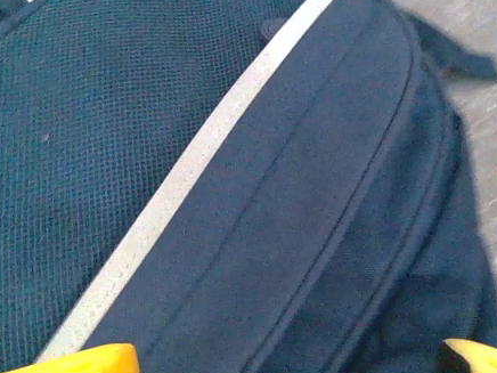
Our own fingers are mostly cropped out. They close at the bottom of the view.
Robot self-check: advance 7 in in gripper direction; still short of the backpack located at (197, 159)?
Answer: no
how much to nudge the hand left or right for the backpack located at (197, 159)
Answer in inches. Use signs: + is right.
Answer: -1.2
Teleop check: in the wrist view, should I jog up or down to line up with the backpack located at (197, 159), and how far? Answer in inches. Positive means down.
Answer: -0.5
